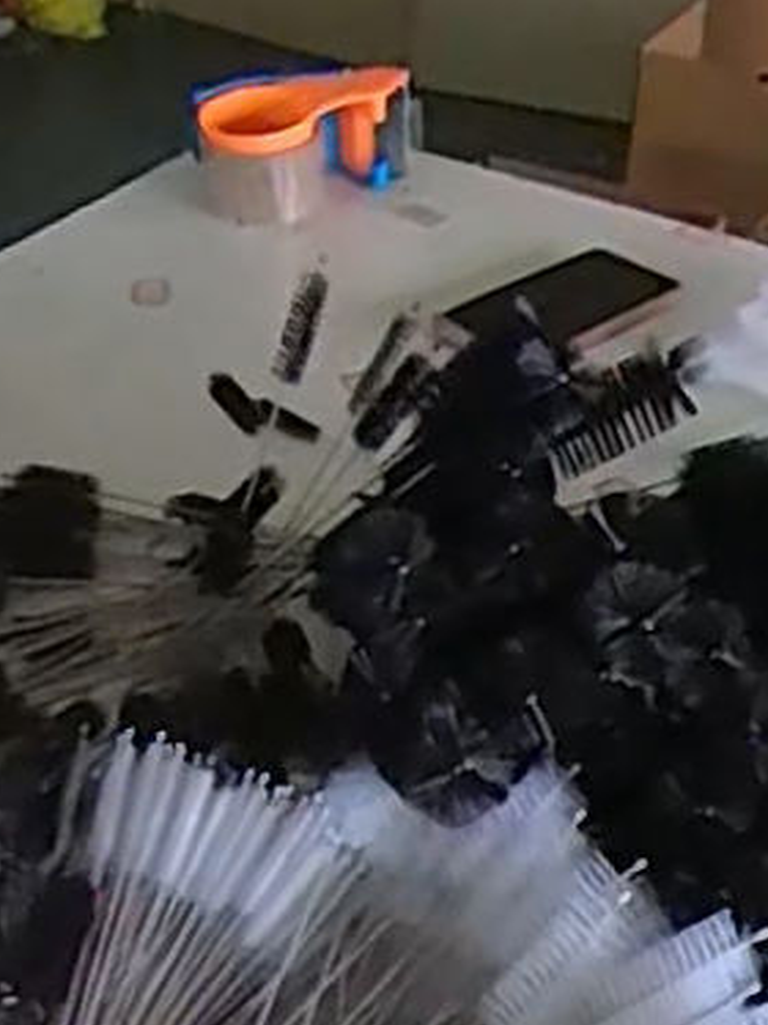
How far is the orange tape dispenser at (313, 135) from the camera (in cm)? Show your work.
Opposite edges: (195, 144), (407, 144)
Actual span ~ 14.5 cm
Span in the image = 407 - 195 = 212 px
Focal length ~ 1540 px
Distance from the camera = focal length * actual span / span in the image = 1540 * 14.5 / 212 = 105.3 cm
